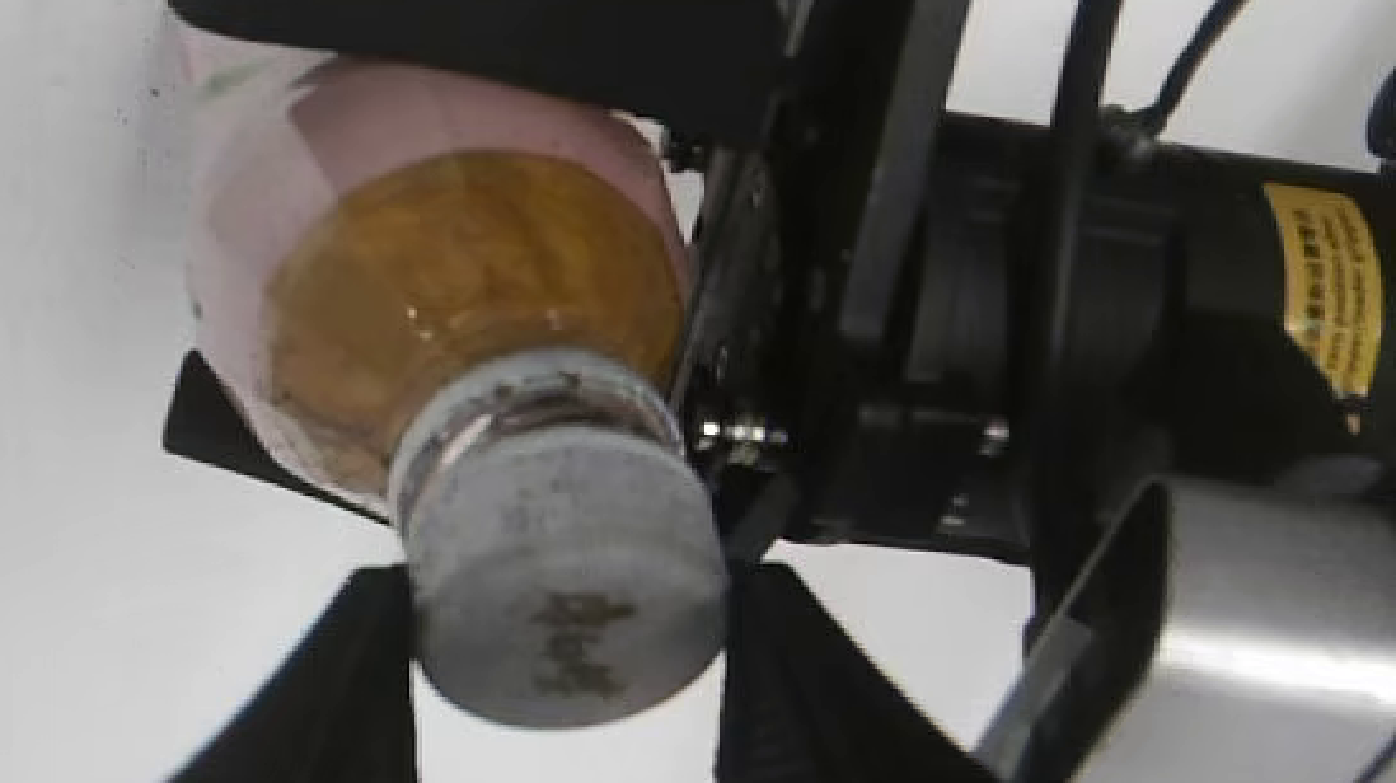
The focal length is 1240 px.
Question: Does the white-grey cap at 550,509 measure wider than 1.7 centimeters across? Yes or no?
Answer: Yes

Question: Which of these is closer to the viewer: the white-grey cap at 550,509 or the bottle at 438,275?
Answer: The white-grey cap

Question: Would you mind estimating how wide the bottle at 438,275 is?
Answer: 5.3 centimeters

